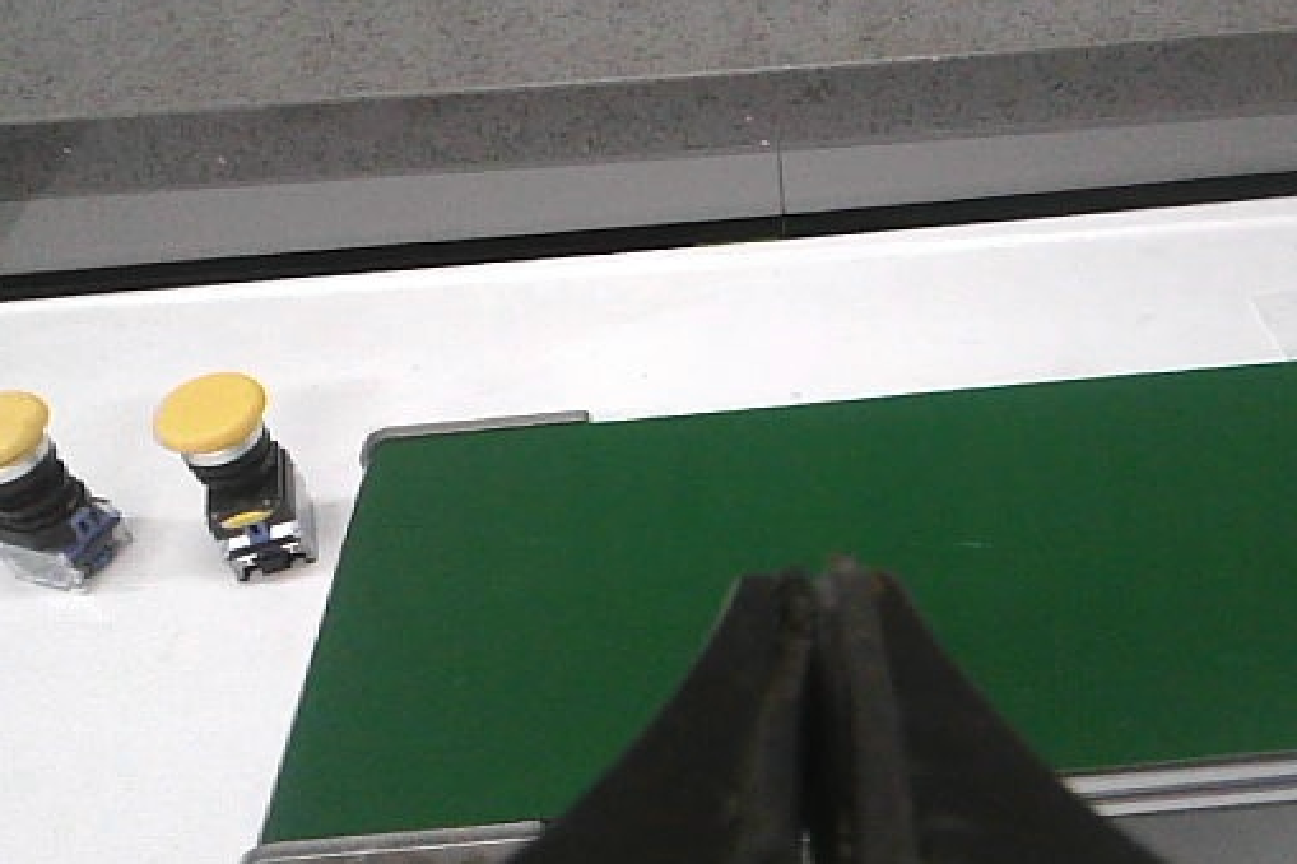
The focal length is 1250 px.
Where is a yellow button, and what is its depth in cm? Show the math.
Location: (212, 414)
Edge pixels: (159, 412), (263, 412)
Apparent size = 263 - 159 = 104 px
True size ≈ 3.6 cm
Distance = focal length * true size / apparent size = 1250 * 3.6 / 104 = 43.3 cm
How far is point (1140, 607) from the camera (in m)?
0.365
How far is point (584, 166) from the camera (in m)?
0.602
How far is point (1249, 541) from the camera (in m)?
0.381
